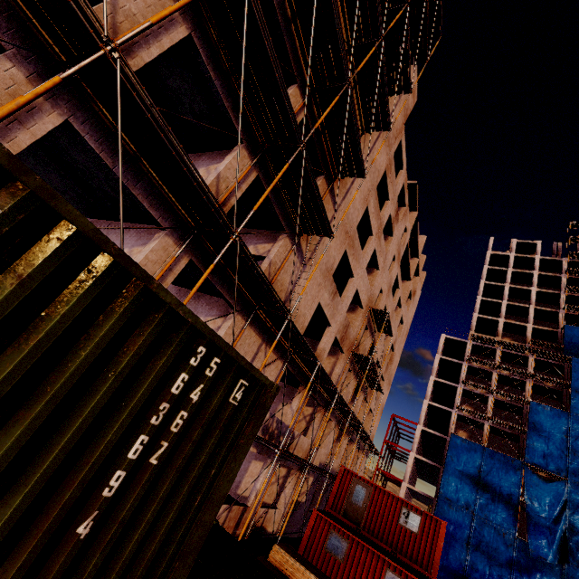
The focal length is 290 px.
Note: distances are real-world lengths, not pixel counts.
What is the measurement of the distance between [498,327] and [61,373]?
63245 mm

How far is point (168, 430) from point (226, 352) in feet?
2.51

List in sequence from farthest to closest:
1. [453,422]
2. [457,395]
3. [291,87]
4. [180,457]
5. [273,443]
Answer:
[457,395]
[453,422]
[273,443]
[291,87]
[180,457]

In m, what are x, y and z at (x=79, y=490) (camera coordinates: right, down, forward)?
(-1.33, 1.27, 1.83)

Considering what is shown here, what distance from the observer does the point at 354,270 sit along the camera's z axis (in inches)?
769

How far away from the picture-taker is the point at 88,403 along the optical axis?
180cm

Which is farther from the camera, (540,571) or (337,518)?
(540,571)

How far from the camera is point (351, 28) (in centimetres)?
1273

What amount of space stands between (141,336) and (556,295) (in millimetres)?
70290

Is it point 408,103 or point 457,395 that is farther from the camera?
point 457,395

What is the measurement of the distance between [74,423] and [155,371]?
1.75ft

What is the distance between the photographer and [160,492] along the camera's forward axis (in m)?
2.35

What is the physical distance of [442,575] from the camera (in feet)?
107

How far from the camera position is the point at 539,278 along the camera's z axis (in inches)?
2194

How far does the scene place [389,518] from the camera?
16.2 metres

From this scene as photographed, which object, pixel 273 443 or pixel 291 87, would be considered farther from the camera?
pixel 273 443

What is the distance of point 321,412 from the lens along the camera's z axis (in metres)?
19.4

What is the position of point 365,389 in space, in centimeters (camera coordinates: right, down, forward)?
(705, 932, 2700)

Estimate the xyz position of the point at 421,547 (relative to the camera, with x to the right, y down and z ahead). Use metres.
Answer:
(6.88, 13.51, 15.14)

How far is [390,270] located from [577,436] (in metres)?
33.1

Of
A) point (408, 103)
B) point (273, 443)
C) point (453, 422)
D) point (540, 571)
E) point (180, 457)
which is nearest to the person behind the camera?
point (180, 457)

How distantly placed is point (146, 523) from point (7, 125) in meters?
6.46

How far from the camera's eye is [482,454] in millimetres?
37469
